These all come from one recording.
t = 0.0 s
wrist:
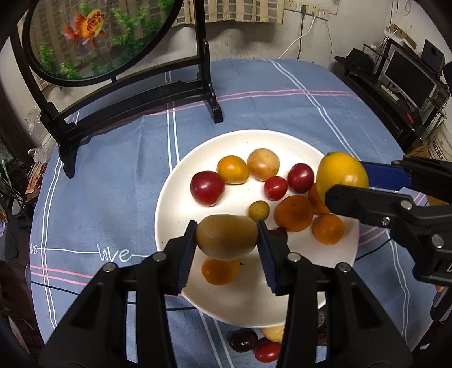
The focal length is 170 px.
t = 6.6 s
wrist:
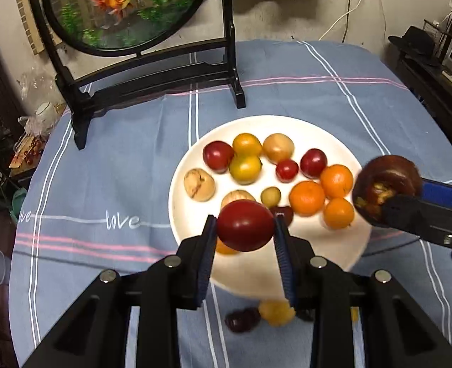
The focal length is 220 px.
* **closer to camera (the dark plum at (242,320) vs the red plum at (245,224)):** the red plum
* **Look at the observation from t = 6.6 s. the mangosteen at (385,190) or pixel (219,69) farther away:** pixel (219,69)
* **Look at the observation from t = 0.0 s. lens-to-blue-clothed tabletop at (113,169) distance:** 25 centimeters
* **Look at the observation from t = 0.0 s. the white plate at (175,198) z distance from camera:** 21 centimeters
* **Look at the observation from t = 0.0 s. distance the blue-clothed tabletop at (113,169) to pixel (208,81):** 24 centimeters
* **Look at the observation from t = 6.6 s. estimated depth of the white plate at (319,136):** 30 centimeters
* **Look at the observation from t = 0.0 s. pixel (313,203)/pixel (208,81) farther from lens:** pixel (208,81)
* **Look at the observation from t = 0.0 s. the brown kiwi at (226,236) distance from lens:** 10 centimeters
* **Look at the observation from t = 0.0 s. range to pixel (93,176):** 25 centimeters
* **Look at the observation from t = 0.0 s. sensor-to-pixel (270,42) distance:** 75 centimeters
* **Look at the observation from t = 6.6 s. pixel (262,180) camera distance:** 29 centimeters
